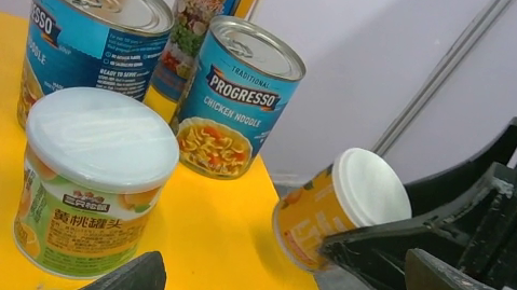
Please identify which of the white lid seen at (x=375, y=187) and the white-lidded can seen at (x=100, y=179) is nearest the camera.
The white-lidded can

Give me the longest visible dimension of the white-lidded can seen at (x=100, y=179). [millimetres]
109 millimetres

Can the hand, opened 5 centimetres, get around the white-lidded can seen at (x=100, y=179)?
Nope

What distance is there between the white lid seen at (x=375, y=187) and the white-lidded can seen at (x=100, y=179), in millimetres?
162 millimetres

